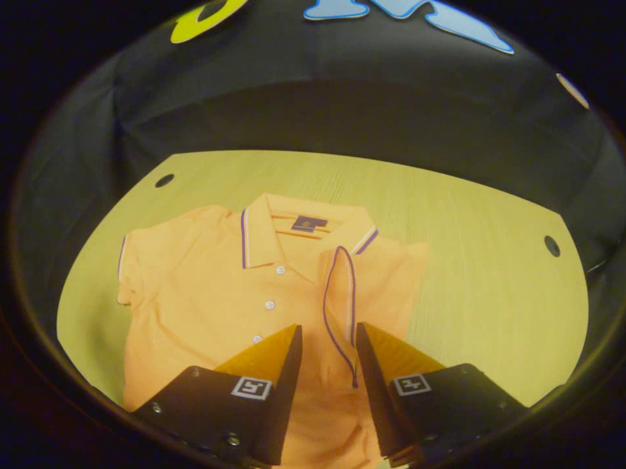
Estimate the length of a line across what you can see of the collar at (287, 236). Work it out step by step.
Physical size ≈ 15.3 cm
Opposite edges: (241, 230), (365, 248)
Apparent size = sqrt((365 - 241)^2 + (248 - 230)^2) = 125 px
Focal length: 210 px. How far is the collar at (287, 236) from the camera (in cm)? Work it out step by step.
Depth = focal length * physical size / apparent size = 210 * 15.3 / 125 = 25.7 cm
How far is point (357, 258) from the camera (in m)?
0.23
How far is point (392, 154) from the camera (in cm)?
38.7
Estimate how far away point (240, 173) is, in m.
0.37
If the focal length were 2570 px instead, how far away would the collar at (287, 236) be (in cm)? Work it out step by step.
Depth = focal length * physical size / apparent size = 2570 * 15.3 / 125 = 314.6 cm
